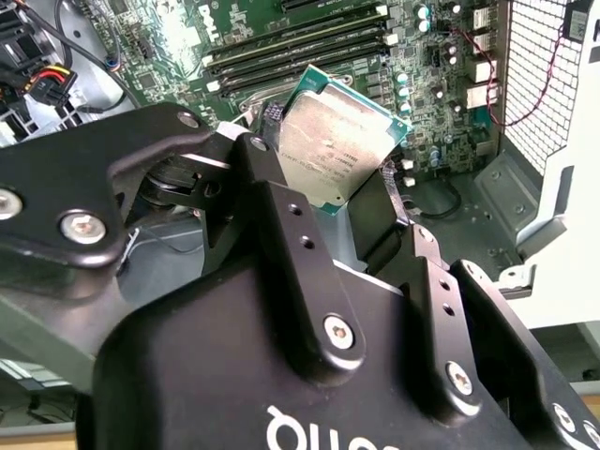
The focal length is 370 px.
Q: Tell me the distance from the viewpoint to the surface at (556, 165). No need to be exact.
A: 21 cm
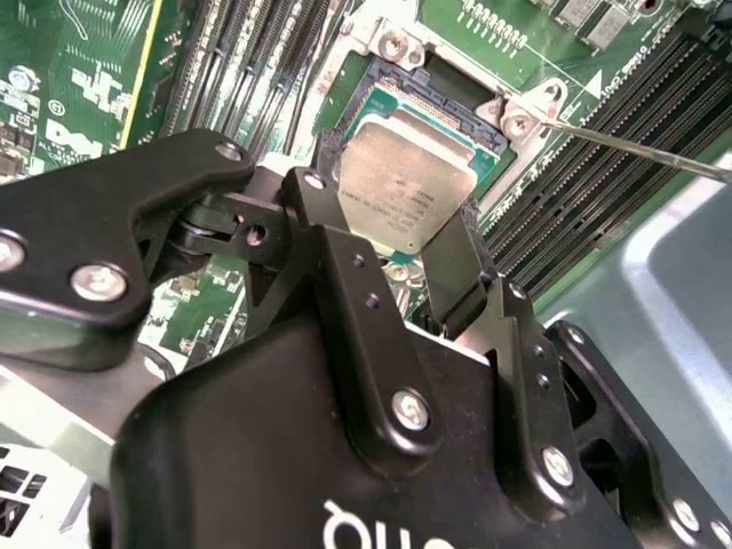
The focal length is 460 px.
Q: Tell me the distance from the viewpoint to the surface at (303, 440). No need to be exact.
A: 6 cm
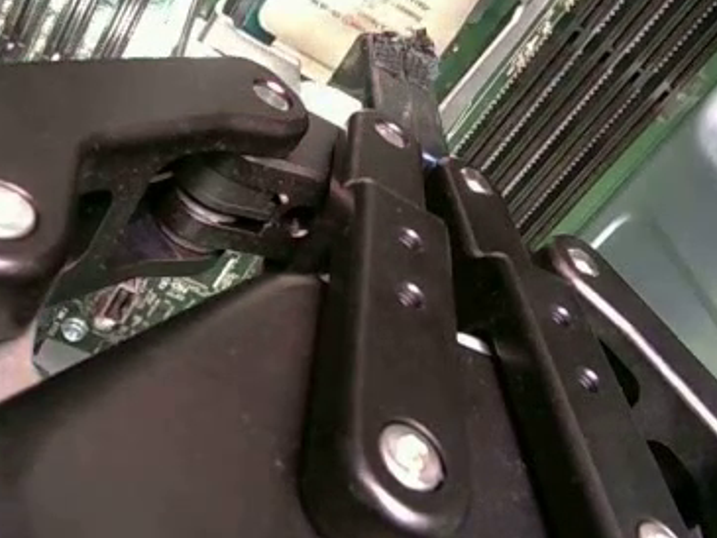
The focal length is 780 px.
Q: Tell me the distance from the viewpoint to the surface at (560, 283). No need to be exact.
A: 11 cm
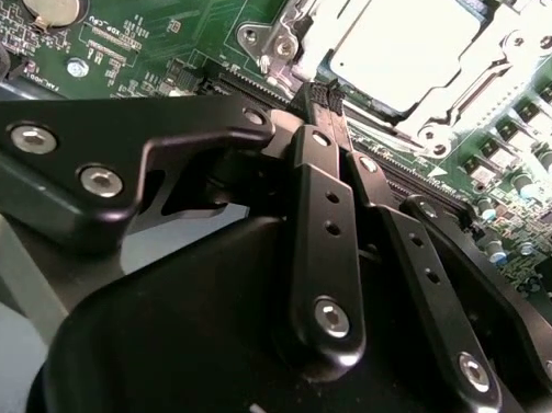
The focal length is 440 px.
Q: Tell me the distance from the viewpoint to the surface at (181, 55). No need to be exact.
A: 17 cm
